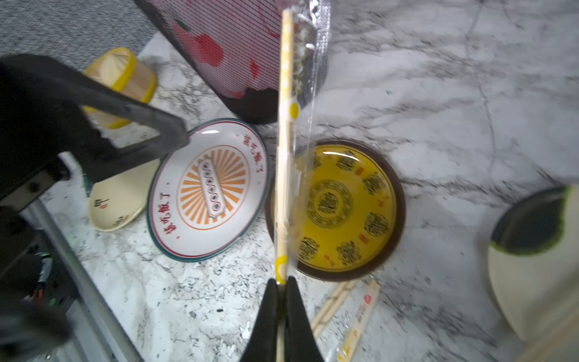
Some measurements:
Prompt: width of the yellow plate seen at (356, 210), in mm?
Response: Around 101 mm, I'd say.

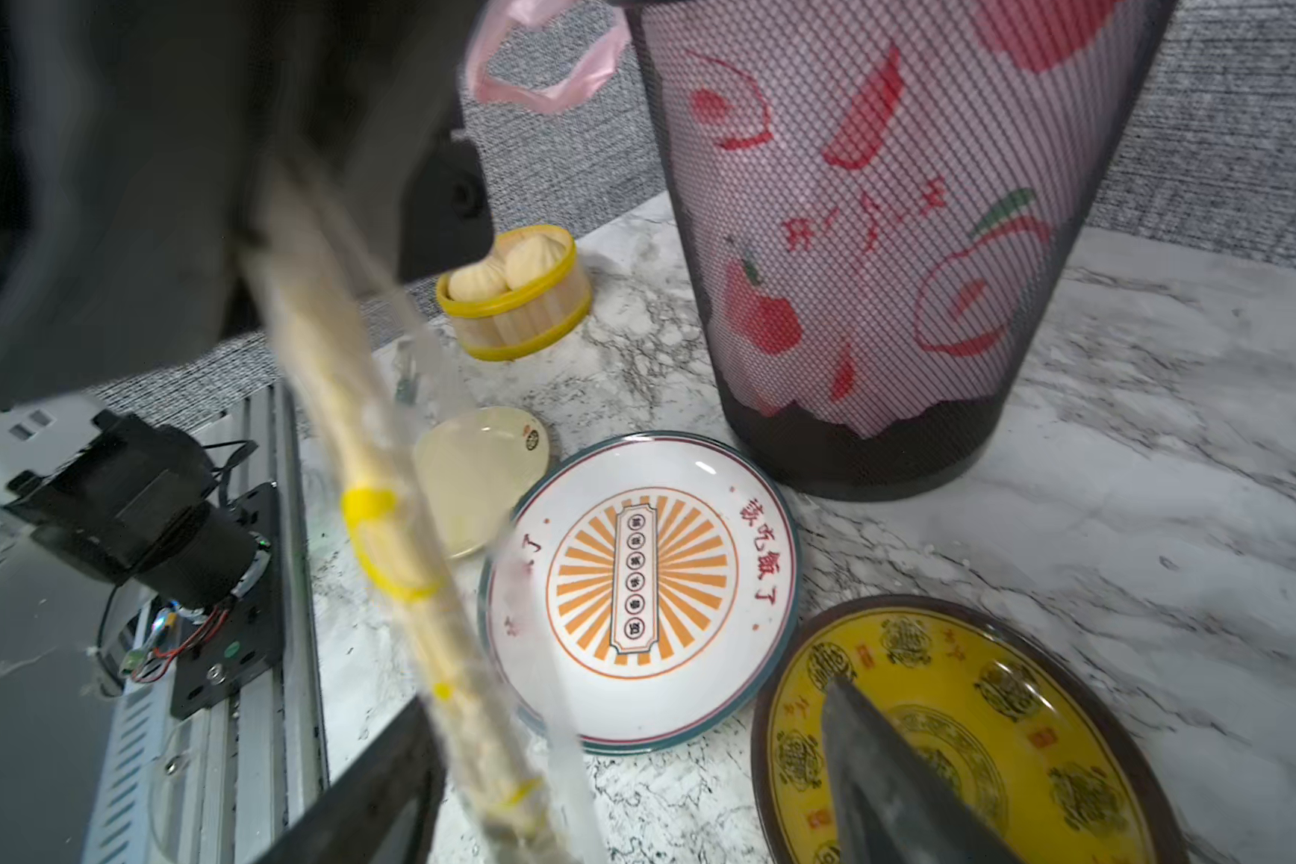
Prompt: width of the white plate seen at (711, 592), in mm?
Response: Around 159 mm, I'd say.

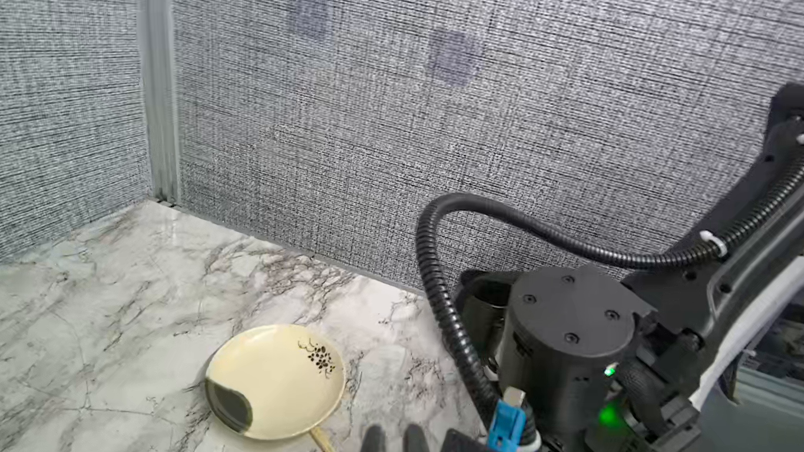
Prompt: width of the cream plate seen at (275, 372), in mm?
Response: Around 146 mm, I'd say.

